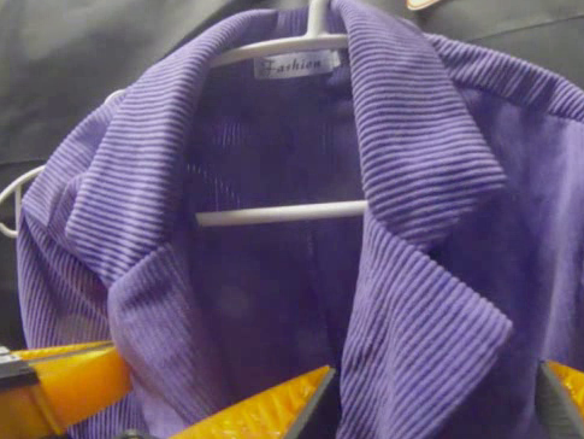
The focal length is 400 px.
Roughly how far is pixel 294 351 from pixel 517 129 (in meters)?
0.185

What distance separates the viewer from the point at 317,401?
0.395ft

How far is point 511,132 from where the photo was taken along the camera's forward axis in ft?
0.565

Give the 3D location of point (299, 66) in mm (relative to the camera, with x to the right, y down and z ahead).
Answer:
(-2, -100, 213)

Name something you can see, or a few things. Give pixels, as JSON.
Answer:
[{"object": "white hanger", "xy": [289, 212]}]

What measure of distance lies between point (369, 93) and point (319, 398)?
134 mm

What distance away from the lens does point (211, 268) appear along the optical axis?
19.2 cm

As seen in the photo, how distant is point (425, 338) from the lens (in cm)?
12.5

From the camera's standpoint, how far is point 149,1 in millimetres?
664

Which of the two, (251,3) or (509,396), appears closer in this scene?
(509,396)

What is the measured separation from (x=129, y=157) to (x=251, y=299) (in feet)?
0.335

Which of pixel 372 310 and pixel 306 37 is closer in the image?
pixel 372 310

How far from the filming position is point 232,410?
114 mm

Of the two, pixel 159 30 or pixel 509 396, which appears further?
pixel 159 30

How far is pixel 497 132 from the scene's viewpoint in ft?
0.573

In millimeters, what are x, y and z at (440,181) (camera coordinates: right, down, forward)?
(54, -16, 134)

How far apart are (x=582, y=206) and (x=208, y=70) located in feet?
0.697

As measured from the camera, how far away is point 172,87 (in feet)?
0.561
